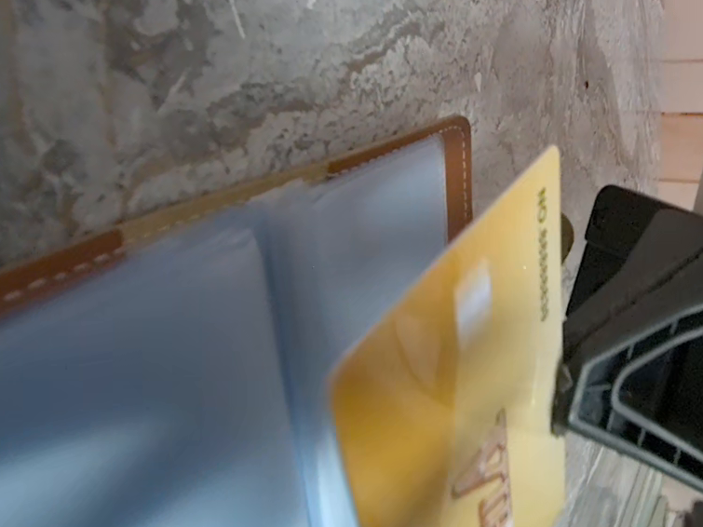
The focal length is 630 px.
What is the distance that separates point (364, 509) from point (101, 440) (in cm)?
4.1

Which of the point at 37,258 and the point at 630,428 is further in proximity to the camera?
the point at 630,428

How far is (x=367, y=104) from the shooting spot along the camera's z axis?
0.517 ft

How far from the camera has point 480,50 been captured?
0.666 feet

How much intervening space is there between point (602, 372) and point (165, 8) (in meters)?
0.103

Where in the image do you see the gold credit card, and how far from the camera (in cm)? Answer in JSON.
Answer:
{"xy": [449, 456], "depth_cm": 9.5}

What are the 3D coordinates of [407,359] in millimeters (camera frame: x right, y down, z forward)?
(8, 11, 83)

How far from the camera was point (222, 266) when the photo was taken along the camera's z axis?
0.374ft

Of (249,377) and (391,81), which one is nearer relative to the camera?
(249,377)

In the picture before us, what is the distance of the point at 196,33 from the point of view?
11.7 centimetres

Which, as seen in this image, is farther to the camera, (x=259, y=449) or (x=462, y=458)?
(x=259, y=449)

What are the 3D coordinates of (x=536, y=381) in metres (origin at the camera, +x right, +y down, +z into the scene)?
(0.034, 0.021, 0.115)

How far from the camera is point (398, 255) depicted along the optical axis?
157mm

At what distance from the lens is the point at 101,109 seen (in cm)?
10.8

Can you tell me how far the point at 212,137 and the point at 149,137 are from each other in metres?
0.012

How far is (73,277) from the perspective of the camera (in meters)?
0.103

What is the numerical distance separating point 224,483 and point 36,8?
0.074 meters

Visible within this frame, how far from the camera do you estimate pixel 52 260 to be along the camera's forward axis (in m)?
0.104
